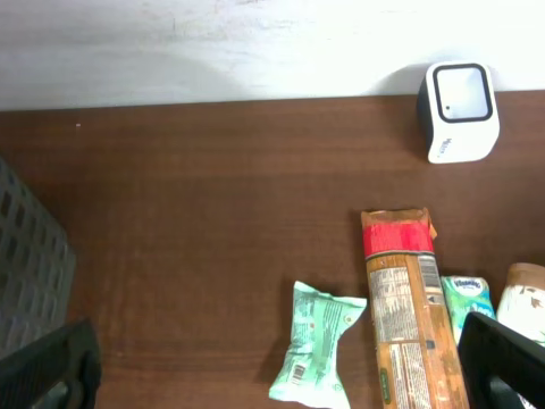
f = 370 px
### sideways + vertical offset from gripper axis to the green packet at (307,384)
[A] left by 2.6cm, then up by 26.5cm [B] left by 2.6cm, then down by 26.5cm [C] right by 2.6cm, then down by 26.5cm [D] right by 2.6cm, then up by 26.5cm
[C]

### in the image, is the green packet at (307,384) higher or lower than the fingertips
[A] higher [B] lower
[B]

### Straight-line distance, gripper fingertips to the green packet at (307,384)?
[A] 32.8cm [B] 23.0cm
[A]

